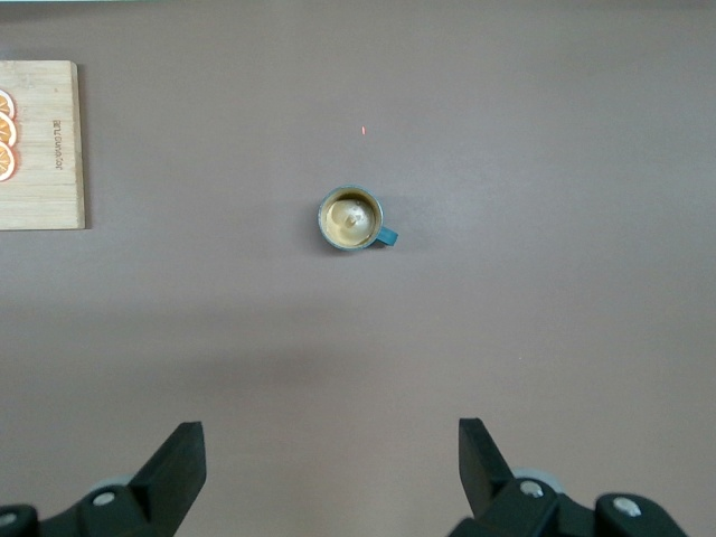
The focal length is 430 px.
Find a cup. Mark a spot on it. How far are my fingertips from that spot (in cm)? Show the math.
Where the fingertips would meet: at (332, 427), depth ≈ 16.4 cm
Cup: at (349, 213), depth ≈ 62.2 cm
Forward = object depth - fingertip depth = 62.2 - 16.4 = 45.8 cm
Right of the fingertips ≈ -0.5 cm
Down from the fingertips ≈ -14.2 cm
Straight-line distance = sqrt(forward^2 + right^2 + down^2) = sqrt(45.8^2 + (-0.5)^2 + (-14.2)^2) = 48.0 cm
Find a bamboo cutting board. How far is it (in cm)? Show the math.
Location: (40, 148)
Edges: (42, 62), (42, 228)
Span in pixels = 228 - 62 = 166 px
True span ≈ 23.5 cm
Distance = focal length * true span / span in pixels = 430 * 23.5 / 166 = 60.9 cm
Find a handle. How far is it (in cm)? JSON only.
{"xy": [386, 235], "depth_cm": 61.7}
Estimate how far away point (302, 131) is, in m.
0.630
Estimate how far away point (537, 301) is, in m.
0.648
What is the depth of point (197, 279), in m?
0.643
